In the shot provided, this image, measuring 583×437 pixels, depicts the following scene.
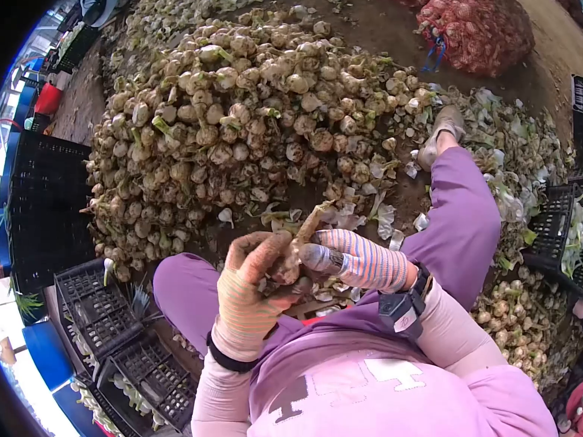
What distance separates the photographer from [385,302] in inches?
8.43

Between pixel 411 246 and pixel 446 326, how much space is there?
0.504ft

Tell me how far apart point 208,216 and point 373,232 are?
1.591 ft

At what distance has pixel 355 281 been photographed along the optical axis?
219 mm

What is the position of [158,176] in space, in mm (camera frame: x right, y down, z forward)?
(-322, -102, 478)

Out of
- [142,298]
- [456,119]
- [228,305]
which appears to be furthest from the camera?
[142,298]

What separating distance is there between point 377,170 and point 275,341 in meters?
0.466

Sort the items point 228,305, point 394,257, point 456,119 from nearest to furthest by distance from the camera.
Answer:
point 228,305, point 394,257, point 456,119

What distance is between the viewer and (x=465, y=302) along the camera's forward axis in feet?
0.766

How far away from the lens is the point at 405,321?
0.200 m

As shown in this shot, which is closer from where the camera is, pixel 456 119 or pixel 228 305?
pixel 228 305

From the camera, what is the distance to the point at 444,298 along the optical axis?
0.227m

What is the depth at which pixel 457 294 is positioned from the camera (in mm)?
240

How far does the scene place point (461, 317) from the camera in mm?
213

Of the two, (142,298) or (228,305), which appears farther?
(142,298)

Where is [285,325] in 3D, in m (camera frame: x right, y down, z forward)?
(-0.017, 0.201, 0.404)

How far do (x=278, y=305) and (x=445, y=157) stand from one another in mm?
457

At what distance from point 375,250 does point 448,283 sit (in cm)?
13.4

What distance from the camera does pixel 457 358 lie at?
0.199m

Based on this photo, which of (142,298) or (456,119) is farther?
(142,298)

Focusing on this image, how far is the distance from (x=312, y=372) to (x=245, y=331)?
0.338ft

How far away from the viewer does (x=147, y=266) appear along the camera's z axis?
0.624 metres

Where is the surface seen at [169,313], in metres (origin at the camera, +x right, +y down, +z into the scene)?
(-0.245, 0.180, 0.378)
